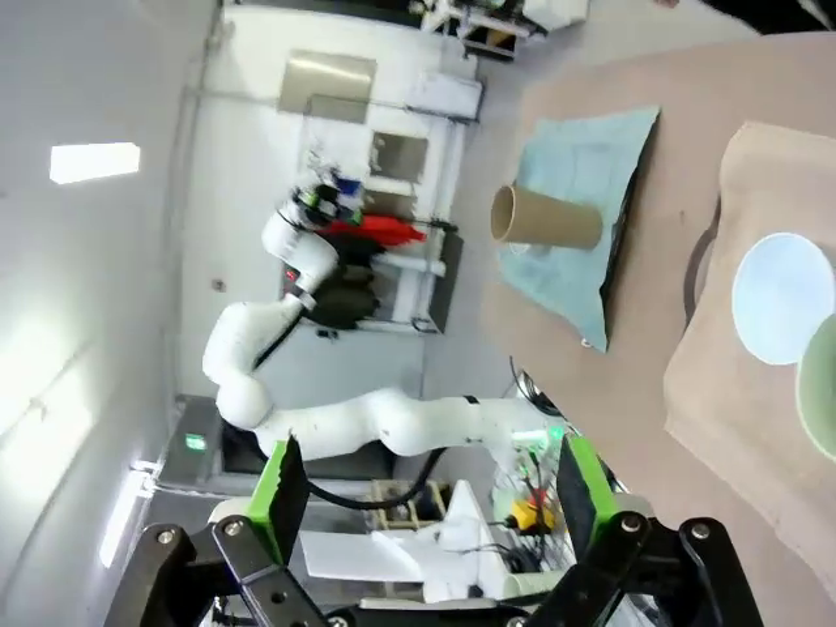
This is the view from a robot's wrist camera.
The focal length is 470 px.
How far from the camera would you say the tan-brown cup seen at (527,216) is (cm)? That's 62.7 cm.
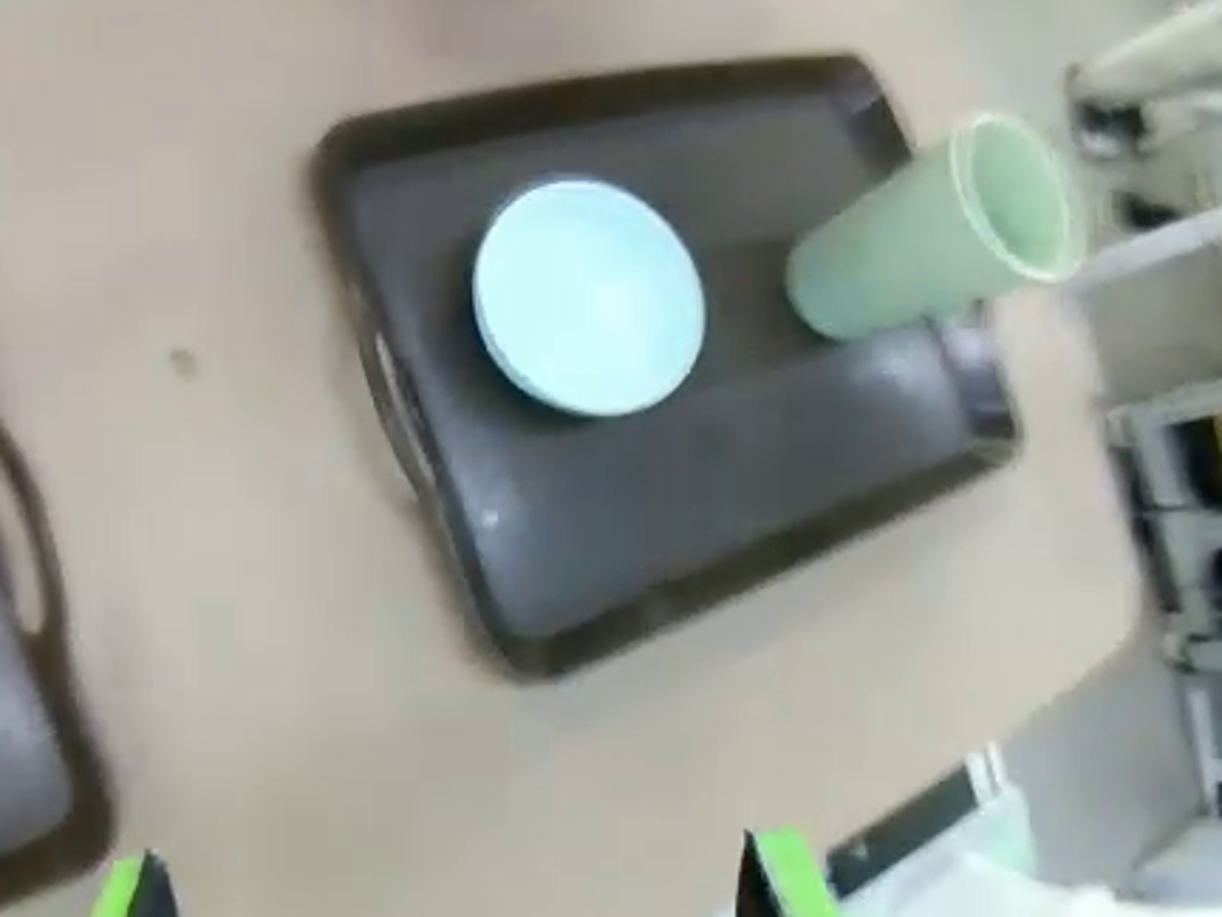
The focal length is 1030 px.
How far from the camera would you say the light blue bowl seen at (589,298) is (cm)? That's 47.1 cm.
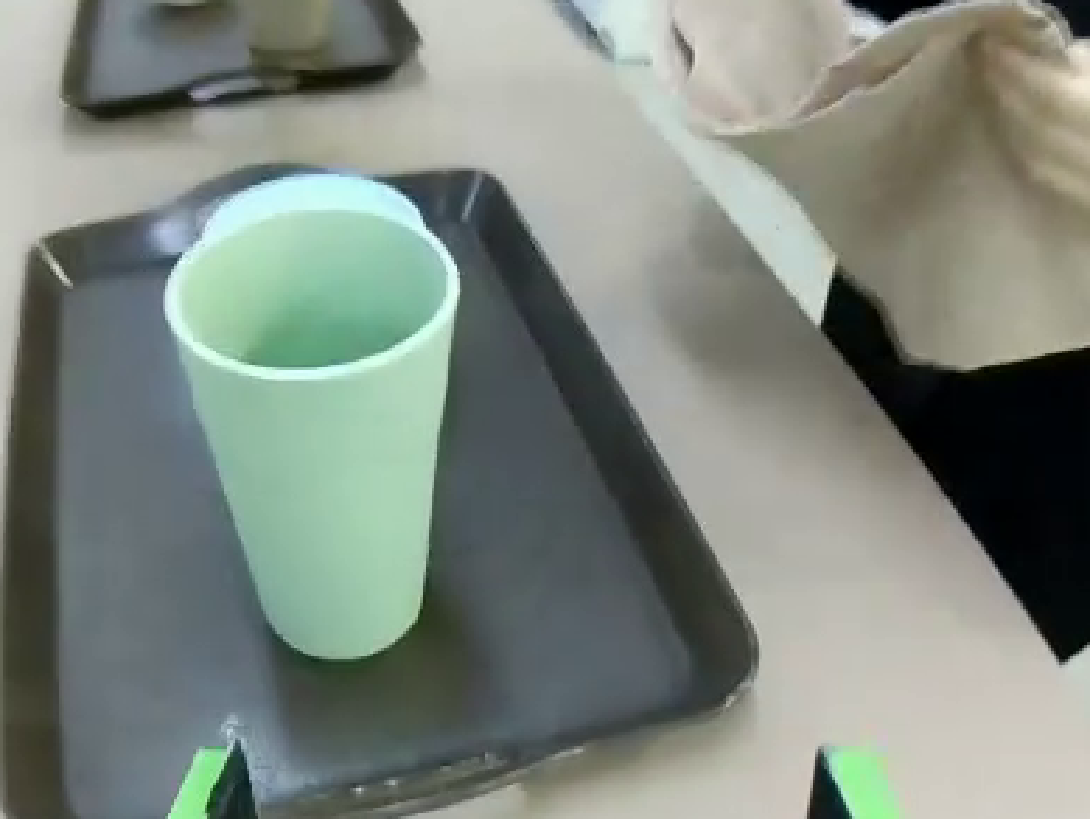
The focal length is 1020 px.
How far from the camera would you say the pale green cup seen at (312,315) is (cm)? That's 35.3 cm.
